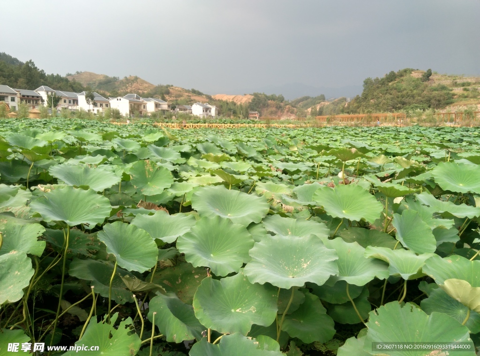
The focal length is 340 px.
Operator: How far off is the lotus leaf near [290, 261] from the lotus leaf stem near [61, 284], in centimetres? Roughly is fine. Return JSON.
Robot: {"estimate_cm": 139}
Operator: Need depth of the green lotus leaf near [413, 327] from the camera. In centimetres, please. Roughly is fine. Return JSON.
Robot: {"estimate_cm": 154}
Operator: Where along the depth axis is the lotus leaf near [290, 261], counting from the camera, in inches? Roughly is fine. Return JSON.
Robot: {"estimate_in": 78}
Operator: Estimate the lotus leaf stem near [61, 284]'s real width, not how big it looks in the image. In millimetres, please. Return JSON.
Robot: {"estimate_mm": 11}
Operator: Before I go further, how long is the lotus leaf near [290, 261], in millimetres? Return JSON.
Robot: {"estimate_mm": 513}
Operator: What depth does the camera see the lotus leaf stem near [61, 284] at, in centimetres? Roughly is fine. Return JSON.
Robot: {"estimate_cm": 203}
